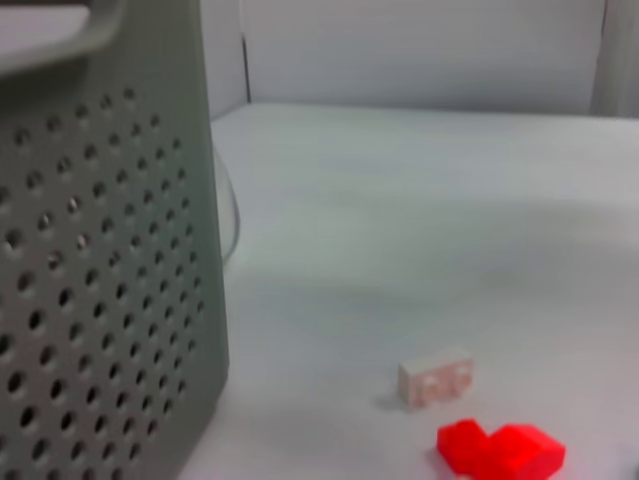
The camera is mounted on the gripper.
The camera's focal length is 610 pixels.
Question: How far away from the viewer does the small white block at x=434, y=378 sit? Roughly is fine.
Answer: 254 millimetres.

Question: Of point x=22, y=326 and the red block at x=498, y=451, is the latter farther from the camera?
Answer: Yep.

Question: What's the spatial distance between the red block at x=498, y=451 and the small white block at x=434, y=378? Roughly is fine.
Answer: 49 millimetres.

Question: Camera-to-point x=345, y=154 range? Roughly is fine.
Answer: 548 millimetres.

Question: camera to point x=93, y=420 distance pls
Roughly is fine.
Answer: 165 millimetres.

